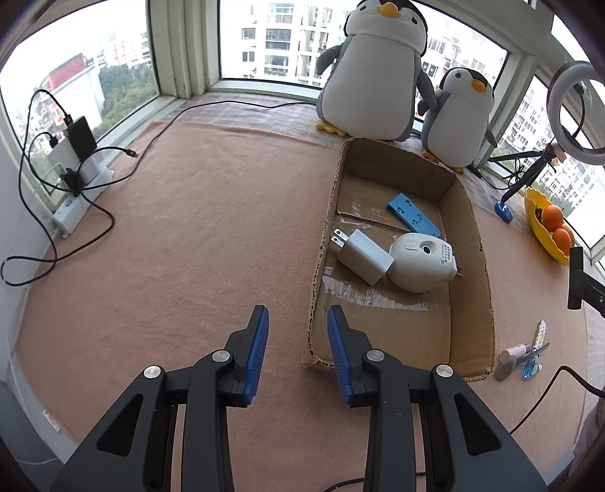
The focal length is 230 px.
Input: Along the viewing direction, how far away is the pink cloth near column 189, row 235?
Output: 23.8 centimeters.
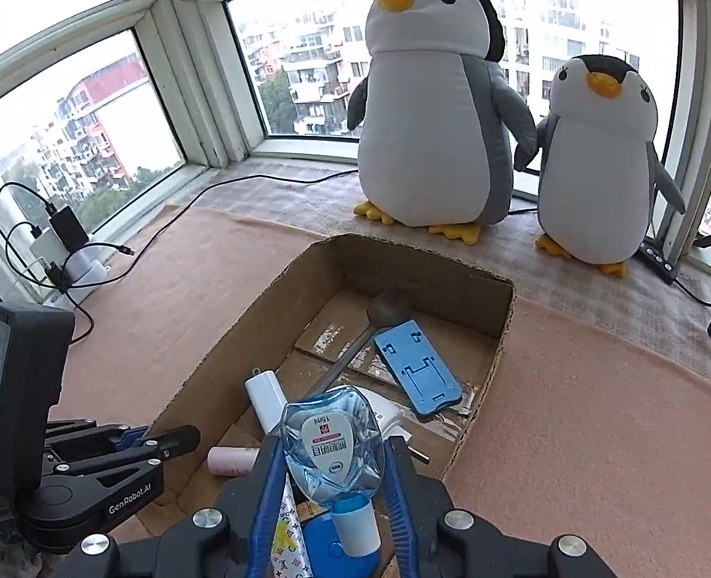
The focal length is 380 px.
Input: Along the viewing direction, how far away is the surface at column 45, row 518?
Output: 8.7 centimeters.
